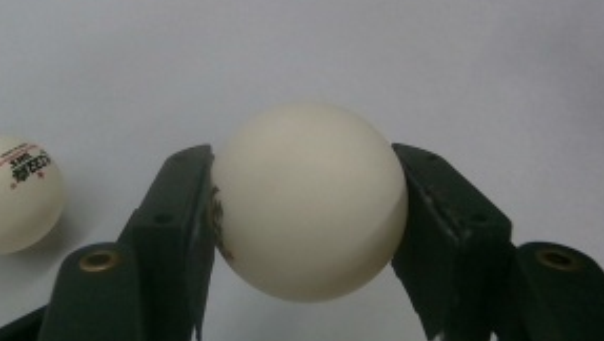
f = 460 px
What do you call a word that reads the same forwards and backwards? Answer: A palindrome
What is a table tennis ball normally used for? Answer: Playing table tennis
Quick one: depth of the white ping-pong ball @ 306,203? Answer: approx. 7cm
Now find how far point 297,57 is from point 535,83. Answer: approx. 14cm
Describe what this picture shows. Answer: A dark two-fingered gripper holds a white ball above a pale surface, with another white ball with printed markings partly visible at the left edge.
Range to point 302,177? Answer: approx. 7cm
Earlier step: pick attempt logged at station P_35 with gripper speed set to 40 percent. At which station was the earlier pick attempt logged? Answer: P_35
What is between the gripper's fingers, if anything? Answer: A white ball
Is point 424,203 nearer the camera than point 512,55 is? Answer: yes
